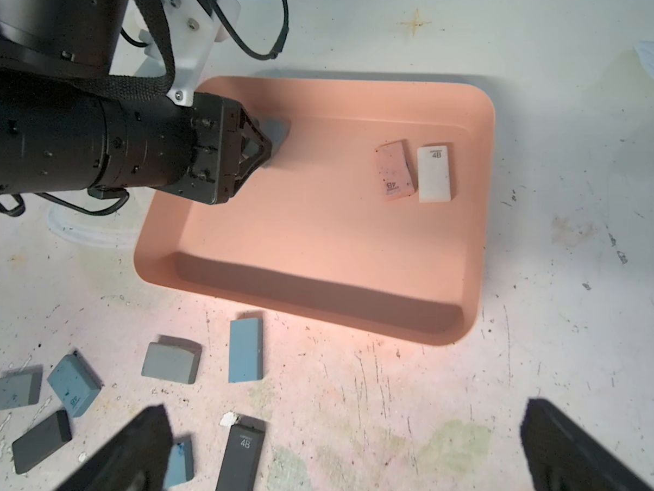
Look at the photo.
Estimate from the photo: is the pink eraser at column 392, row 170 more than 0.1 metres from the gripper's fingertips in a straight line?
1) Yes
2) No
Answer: 1
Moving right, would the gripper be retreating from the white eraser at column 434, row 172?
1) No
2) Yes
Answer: 1
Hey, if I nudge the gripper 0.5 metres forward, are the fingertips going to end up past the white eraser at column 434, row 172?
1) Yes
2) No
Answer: 1
